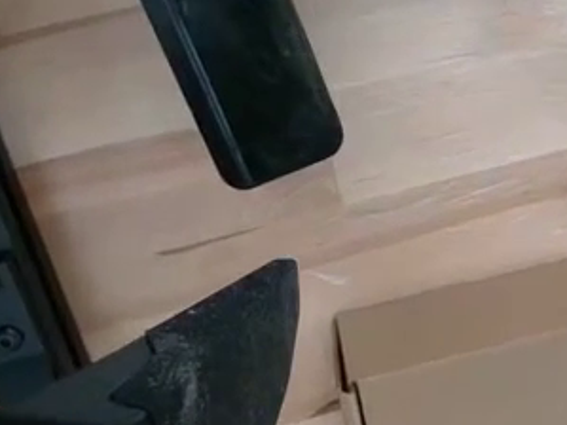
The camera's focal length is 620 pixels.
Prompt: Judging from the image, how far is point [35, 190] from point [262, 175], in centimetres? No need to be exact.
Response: 12 cm

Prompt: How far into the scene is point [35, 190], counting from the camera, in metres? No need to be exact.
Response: 0.24 m

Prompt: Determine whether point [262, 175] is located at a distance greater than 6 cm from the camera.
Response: yep

